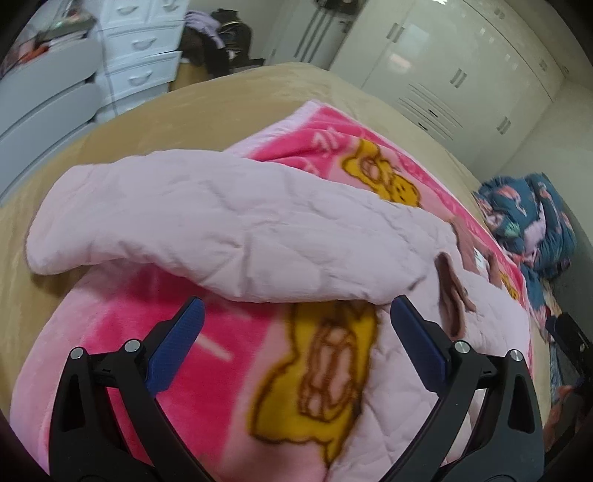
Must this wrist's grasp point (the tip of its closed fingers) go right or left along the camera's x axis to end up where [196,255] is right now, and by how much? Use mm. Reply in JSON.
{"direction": "left", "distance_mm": 68}

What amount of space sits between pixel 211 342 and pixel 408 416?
195 millimetres

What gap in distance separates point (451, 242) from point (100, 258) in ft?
1.67

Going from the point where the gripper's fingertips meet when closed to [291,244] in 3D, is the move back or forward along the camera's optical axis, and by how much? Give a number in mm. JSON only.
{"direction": "forward", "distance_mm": 61}

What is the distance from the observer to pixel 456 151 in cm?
208.4

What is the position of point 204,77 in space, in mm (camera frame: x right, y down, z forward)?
(-566, -978, 1081)

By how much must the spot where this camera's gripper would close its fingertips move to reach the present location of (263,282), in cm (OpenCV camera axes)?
(-2.4, 0.0, 3.6)

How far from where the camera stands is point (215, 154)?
22.7 centimetres

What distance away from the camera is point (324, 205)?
25.7cm

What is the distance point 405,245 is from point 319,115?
15.32 inches

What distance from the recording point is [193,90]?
16.22 inches

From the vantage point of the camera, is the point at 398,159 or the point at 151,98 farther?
the point at 151,98

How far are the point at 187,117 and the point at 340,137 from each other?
28.8 cm

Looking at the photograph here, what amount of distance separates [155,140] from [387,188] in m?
0.43

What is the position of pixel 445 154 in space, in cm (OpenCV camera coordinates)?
(98.5, -54.1, 120.7)

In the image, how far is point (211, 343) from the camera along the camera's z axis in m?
0.16

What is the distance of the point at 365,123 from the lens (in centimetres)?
70.3

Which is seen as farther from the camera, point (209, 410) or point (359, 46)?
point (359, 46)

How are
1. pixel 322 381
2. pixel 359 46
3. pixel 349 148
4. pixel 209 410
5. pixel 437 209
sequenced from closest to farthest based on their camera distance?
pixel 209 410
pixel 322 381
pixel 349 148
pixel 437 209
pixel 359 46

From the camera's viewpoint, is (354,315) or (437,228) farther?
(437,228)

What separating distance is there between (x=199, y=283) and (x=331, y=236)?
0.12 m

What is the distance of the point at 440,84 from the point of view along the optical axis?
1639 millimetres

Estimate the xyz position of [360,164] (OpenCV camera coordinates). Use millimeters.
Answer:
(130, -144, 435)

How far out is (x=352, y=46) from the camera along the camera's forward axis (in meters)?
1.68

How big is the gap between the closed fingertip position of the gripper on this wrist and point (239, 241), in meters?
0.07

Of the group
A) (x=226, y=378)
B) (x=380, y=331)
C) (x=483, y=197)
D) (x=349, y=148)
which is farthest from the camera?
(x=483, y=197)

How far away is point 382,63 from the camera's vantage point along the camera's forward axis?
5.654ft
